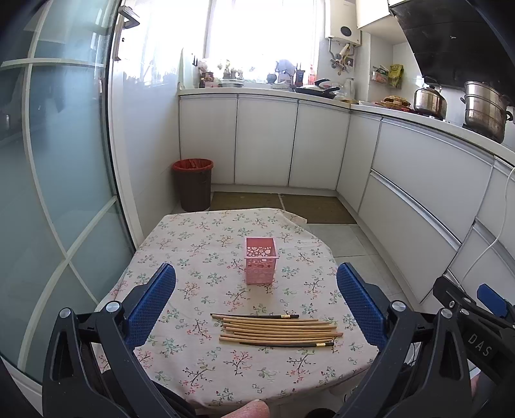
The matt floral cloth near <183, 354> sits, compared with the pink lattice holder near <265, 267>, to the left in the photo.
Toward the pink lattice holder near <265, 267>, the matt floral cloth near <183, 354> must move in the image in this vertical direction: up.
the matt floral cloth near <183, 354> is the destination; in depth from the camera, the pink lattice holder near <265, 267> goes closer
